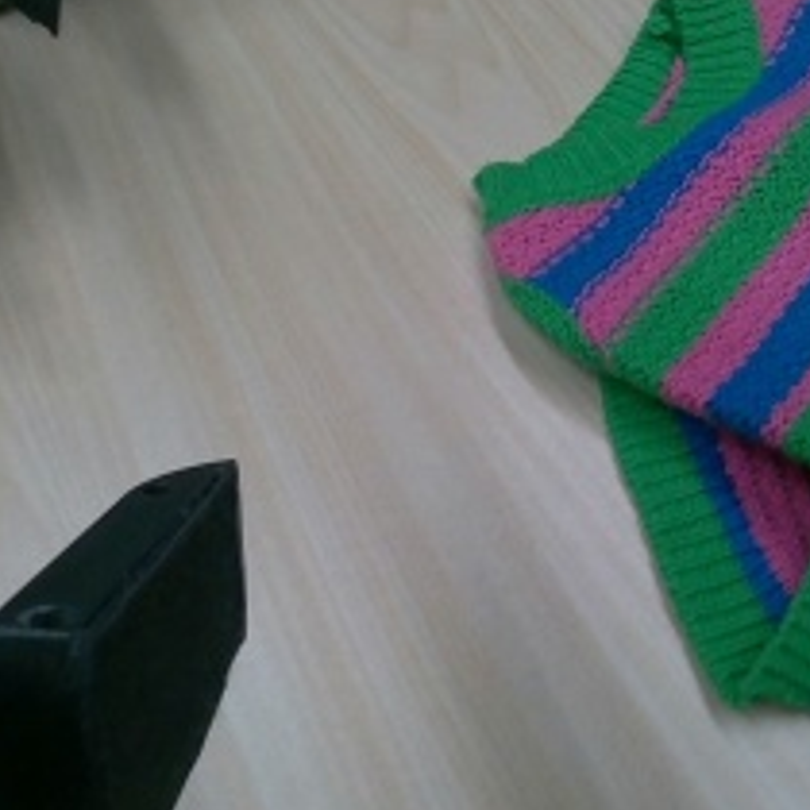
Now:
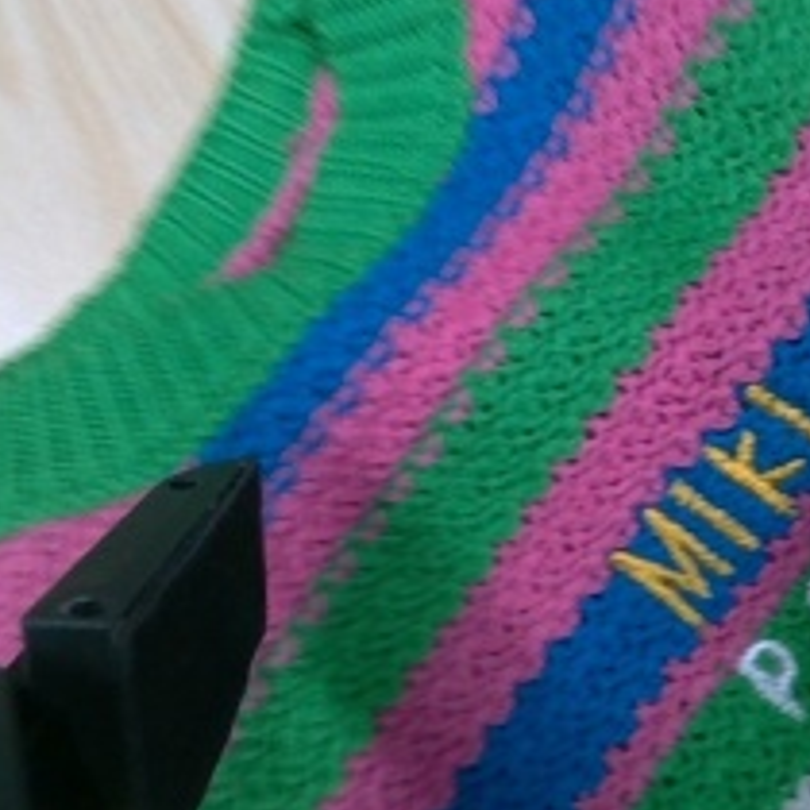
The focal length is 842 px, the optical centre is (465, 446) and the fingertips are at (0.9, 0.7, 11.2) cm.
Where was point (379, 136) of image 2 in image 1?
[715, 77]
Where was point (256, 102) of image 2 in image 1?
[641, 70]
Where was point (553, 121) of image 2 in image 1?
[808, 66]
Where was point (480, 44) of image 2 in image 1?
[766, 39]
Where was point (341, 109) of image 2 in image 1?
[691, 69]
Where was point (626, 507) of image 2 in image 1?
out of view
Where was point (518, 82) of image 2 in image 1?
[788, 52]
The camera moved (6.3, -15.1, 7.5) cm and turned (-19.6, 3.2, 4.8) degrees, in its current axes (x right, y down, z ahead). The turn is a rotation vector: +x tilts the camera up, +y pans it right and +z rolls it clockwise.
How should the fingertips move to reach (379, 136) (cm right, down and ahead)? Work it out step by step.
Match in image 1: (715, 77)
Lens distortion: small
With the camera's turn undone = (715, 77) rotated by (19.6, -3.2, -4.8) degrees = (669, -361)
Shift in y = -361 - 136 = -497 px
Pixels from centre = -361 - 446 = -807 px
Depth = (focal length * move down - pixels from centre * move ahead) / shift = (842 * (-15.1) - (-807) * 7.5) / (-497) = (-12714.2 - (-6052.5)) / (-497) = -6661.7 / (-497) = 13.4 cm
Right of the camera = (x - centre x) * depth / focal length = (379 - 465) * 13.4 / 842 = -1.4 cm
Down from the camera = (y - centre y) * depth / focal length = (136 - 446) * 13.4 / 842 = -4.9 cm
From the fingertips = (right, down, depth) - fingertips = (-1.4, -4.9, 13.4) - (0.9, 0.7, 11.2) = (-2.3, -5.6, 2.2) cm
Would the fingertips close on that exact spot? no
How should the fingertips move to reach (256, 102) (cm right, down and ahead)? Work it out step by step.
Match in image 1: (641, 70)
Lens distortion: small
With the camera's turn undone = (641, 70) rotated by (19.6, -3.2, -4.8) degrees = (578, -367)
Shift in y = -367 - 102 = -469 px
Pixels from centre = -367 - 446 = -813 px
Depth = (focal length * move down - pixels from centre * move ahead) / shift = (842 * (-15.1) - (-813) * 7.5) / (-469) = (-12714.2 - (-6097.5)) / (-469) = -6616.7 / (-469) = 14.1 cm
Right of the camera = (x - centre x) * depth / focal length = (256 - 465) * 14.1 / 842 = -3.5 cm
Down from the camera = (y - centre y) * depth / focal length = (102 - 446) * 14.1 / 842 = -5.8 cm
From the fingertips = (right, down, depth) - fingertips = (-3.5, -5.8, 14.1) - (0.9, 0.7, 11.2) = (-4.4, -6.5, 2.9) cm
Would the fingertips close on that exact spot? no
